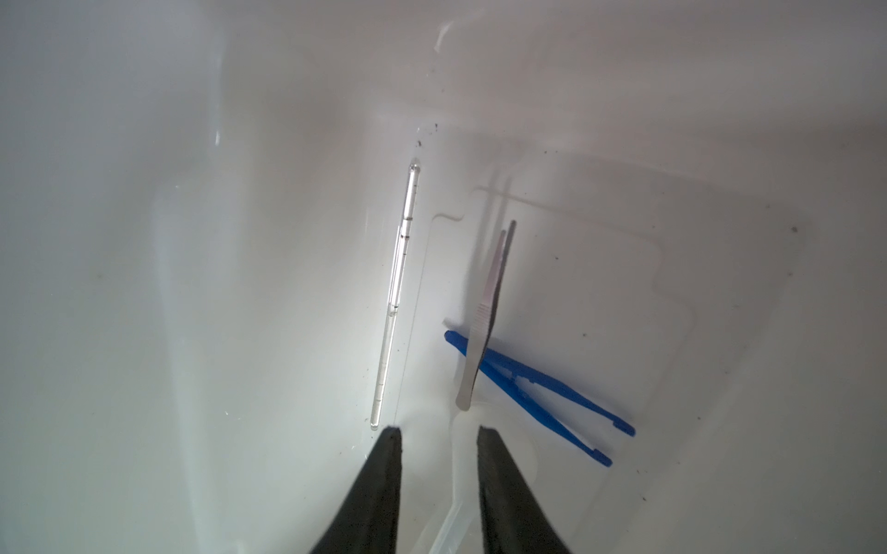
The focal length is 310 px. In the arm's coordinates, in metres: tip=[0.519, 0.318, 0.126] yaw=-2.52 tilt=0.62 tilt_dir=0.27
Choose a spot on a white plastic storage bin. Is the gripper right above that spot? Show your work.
White plastic storage bin: at (645, 280)
Going straight down, the gripper lands at: (534, 324)
Gap right in the picture: about 0.048 m
Gap up in the picture: about 0.031 m
Picture right, in the arm's axes = (cos(yaw), sin(yaw)) = (cos(-2.52), sin(-2.52)) = (-0.813, -0.582)
Picture up, in the arm's axes = (-sin(yaw), cos(yaw)) = (0.582, -0.813)
Move = gap right * picture right + gap up * picture up = 0.048 * (-0.813, -0.582) + 0.031 * (0.582, -0.813) = (-0.021, -0.053) m
Target = tip + move = (0.519, 0.318) + (-0.021, -0.053) = (0.498, 0.265) m
Distance to move = sqrt((-0.021)^2 + (-0.053)^2) = 0.057 m
Lined up (within 0.02 m)? 0.057 >= 0.02, so no
